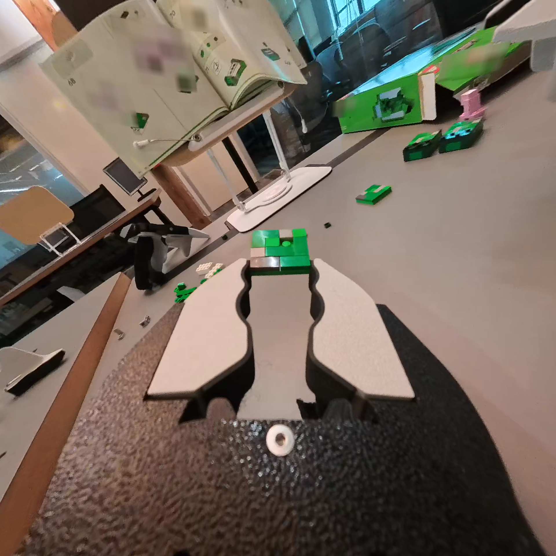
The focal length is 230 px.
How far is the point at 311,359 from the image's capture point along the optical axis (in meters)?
0.072

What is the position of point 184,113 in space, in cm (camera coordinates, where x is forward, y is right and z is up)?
(36.2, -14.4, 25.5)

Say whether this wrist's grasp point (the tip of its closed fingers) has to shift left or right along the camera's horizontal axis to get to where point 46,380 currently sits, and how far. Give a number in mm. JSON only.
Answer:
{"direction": "left", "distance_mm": 308}

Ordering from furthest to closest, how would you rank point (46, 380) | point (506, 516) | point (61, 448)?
point (46, 380), point (61, 448), point (506, 516)

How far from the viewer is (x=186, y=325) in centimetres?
8.3

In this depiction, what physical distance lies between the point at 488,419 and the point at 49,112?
4.235m

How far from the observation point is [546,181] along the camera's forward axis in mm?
194

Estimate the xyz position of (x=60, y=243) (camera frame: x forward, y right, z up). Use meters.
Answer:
(1.551, -1.447, 0.226)

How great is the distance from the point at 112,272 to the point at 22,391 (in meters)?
2.150

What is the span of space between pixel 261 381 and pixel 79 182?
4.050 metres

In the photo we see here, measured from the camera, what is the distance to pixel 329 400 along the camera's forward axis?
7.2 centimetres

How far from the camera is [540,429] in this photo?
0.100 metres

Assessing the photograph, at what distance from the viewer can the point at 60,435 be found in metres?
0.244

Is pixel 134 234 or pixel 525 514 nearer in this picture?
pixel 525 514

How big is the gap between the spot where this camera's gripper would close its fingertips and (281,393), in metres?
0.097

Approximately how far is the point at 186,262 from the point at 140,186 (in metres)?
2.570

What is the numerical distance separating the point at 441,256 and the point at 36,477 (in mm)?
400

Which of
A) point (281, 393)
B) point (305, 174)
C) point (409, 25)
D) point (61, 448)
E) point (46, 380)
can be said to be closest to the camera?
point (281, 393)

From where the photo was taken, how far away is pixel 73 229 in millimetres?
2211

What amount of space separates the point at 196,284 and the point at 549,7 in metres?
0.409

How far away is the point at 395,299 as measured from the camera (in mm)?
182

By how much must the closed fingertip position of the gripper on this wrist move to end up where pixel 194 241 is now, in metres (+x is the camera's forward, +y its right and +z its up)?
(0.419, -0.202, 0.079)

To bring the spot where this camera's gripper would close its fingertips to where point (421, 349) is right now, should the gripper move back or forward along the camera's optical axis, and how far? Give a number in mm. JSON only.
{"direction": "back", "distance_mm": 69}

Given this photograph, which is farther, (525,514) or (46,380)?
(46,380)

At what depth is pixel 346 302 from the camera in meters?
0.095

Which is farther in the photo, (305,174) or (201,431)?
(305,174)

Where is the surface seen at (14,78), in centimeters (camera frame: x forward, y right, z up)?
(248.9, -281.4, 213.1)
